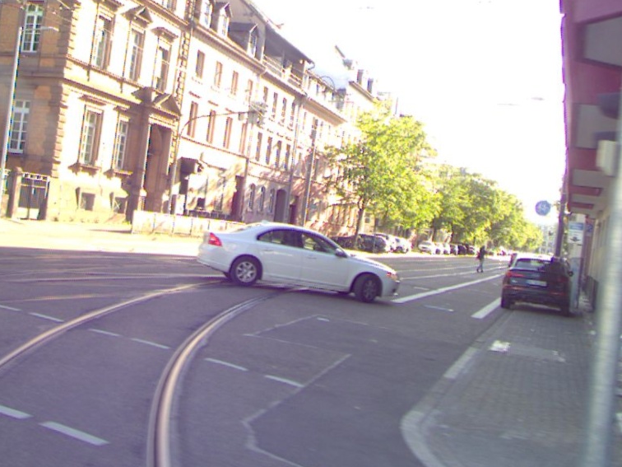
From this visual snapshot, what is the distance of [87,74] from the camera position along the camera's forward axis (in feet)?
115

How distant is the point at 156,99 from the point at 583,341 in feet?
92.5

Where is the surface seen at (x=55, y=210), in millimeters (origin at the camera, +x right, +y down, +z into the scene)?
(-10994, -950, 33702)

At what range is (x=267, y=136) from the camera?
58807mm

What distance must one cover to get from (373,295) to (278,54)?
43.9 metres

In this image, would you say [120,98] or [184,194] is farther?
[184,194]

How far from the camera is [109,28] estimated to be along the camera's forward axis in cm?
3673

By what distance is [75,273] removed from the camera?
48.4 feet

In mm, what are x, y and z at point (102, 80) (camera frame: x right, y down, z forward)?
(-9651, -6814, 36397)

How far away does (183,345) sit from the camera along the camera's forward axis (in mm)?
9017

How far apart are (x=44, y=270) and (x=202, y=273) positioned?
568 cm

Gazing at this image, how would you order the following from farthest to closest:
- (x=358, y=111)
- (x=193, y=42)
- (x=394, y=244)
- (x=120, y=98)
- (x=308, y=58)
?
(x=394, y=244)
(x=358, y=111)
(x=308, y=58)
(x=193, y=42)
(x=120, y=98)

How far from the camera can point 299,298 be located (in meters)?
17.0

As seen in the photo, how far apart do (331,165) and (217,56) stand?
29479 mm

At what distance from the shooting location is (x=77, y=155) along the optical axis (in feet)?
116

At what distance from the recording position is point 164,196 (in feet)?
141

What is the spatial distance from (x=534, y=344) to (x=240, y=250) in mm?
6445

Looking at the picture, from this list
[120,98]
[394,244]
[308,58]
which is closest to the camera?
[120,98]

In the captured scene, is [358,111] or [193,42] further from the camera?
[358,111]

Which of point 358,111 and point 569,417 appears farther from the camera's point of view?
point 358,111

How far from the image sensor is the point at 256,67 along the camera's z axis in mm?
54682

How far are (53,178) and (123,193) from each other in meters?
5.90

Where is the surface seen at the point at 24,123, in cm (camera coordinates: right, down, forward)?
(-1279, -471, 3468)
